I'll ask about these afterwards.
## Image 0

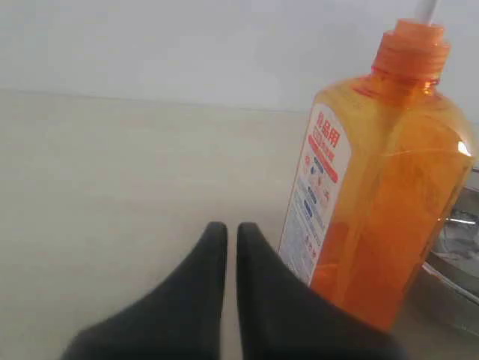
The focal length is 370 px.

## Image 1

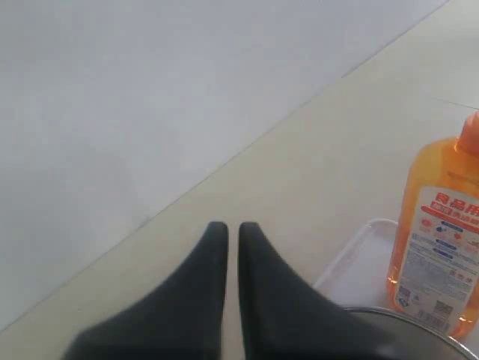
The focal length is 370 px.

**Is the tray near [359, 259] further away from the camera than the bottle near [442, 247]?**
yes

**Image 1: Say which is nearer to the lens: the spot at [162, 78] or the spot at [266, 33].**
the spot at [162, 78]

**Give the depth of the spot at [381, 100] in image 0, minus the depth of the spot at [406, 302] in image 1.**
-6.8 inches

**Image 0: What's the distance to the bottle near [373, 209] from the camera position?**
8.1 inches

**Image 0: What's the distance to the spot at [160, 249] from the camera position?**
14.5 inches

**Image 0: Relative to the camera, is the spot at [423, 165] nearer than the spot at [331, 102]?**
yes

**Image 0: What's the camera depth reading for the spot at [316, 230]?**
9.6 inches

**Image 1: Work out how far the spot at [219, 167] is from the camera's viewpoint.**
26.1 inches

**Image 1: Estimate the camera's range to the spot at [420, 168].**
12.2 inches

